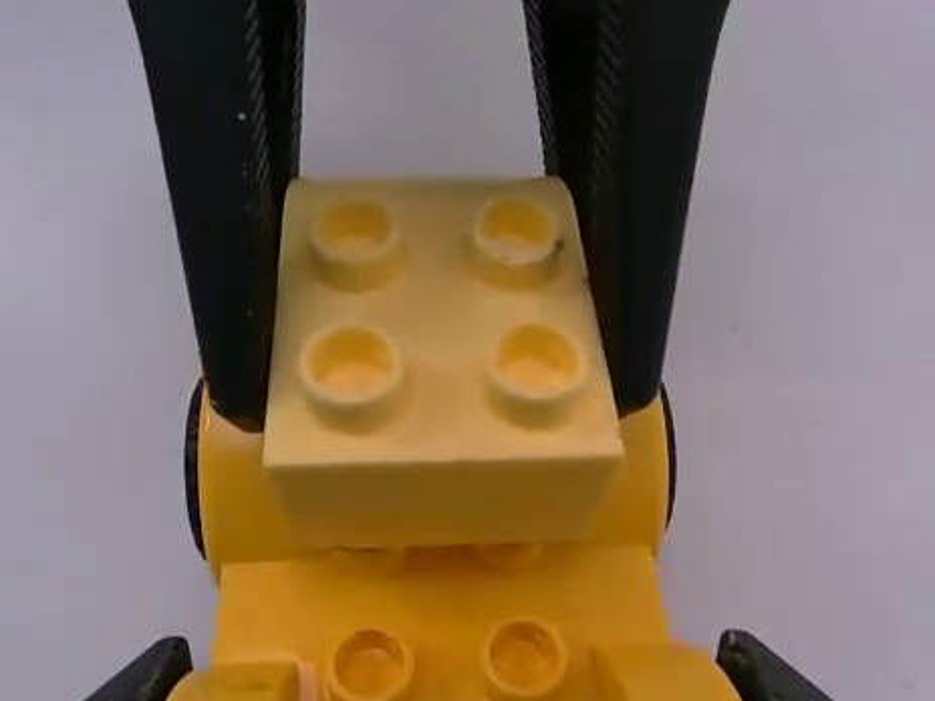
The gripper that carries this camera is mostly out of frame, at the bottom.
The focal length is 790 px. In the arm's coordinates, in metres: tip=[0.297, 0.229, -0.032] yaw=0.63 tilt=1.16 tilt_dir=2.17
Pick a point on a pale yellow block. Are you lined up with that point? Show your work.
Pale yellow block: at (442, 488)
Spot straight below the gripper: (459, 681)
Offset right in the image ≈ -0.003 m
Offset up in the image ≈ 0.006 m
Image right, in the arm's axes = (cos(yaw), sin(yaw)) = (cos(0.63), sin(0.63)) = (0.808, 0.589)
Image up, in the arm's axes = (-sin(yaw), cos(yaw)) = (-0.589, 0.808)
Move = offset right · image right + offset up · image up = -0.003 · (0.808, 0.589) + 0.006 · (-0.589, 0.808) = (-0.006, 0.003) m
Target = tip + move = (0.297, 0.229) + (-0.006, 0.003) = (0.291, 0.232) m
Distance to move = √((-0.006)² + 0.003²) = 0.007 m
Lined up (within 0.02 m)? 0.007 < 0.02, so yes
